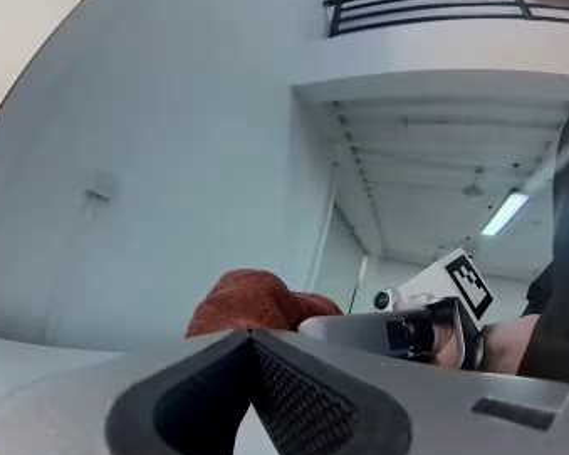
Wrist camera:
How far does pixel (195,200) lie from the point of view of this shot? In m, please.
Close to 0.985 m.

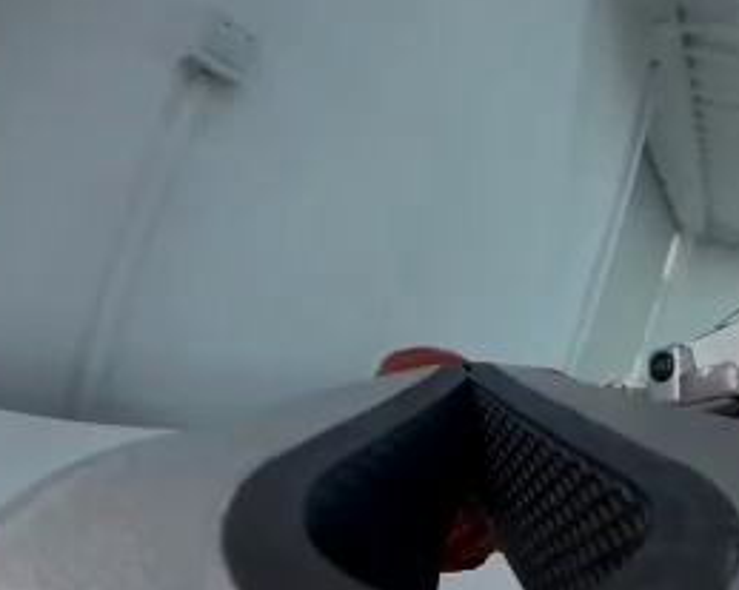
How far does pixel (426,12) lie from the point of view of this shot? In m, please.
Close to 0.686 m.

